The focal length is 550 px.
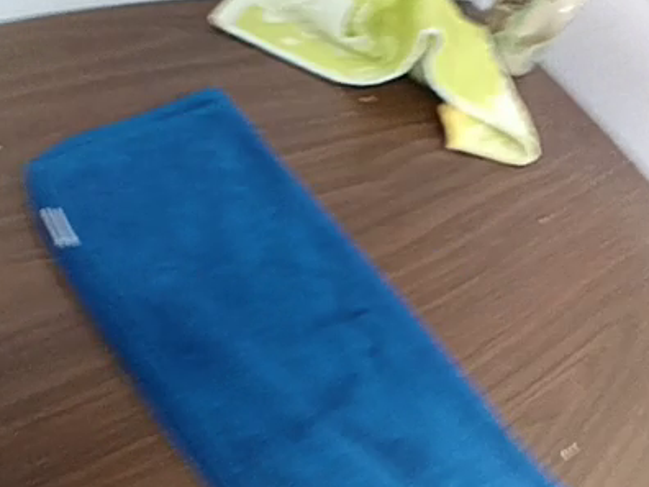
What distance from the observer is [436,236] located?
0.358 metres

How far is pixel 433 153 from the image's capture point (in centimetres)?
41.5

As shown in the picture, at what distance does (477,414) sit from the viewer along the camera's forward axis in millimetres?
274

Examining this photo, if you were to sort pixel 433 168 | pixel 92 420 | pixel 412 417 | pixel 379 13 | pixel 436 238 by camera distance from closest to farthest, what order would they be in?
1. pixel 92 420
2. pixel 412 417
3. pixel 436 238
4. pixel 433 168
5. pixel 379 13

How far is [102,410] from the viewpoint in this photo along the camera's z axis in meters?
0.219

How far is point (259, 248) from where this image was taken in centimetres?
28.9

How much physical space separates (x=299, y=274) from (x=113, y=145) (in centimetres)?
13.2

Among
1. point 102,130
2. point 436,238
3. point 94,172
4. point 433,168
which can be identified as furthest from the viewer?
point 433,168

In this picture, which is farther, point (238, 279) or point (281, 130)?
point (281, 130)

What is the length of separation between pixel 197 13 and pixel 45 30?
12.8cm

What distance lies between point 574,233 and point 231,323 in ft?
1.005

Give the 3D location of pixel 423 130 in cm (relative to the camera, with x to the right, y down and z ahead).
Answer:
(7.9, -9.1, 42.9)

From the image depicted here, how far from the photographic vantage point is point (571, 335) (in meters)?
0.350

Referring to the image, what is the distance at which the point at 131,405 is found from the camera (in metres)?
0.225

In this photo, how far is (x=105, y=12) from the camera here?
0.387 meters

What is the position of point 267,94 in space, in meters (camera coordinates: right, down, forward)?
(-0.041, -0.108, 0.389)

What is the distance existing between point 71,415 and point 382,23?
1.252 ft

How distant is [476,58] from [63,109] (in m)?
0.345

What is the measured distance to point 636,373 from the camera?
35.3 centimetres

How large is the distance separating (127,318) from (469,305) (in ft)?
0.666

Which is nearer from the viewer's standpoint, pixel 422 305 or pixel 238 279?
pixel 238 279

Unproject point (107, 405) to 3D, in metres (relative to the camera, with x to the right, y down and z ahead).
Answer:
(-0.095, 0.070, 0.221)
